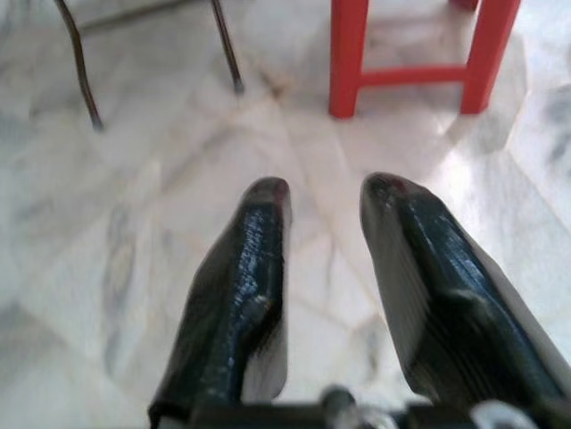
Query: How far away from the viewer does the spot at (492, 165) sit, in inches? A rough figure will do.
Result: 31 in
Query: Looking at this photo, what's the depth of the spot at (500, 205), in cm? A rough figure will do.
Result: 75 cm
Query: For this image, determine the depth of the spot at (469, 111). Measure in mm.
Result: 829 mm
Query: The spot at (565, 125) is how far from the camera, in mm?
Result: 801 mm
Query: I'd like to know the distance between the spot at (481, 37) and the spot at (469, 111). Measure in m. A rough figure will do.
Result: 0.17 m
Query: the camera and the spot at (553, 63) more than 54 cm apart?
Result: yes
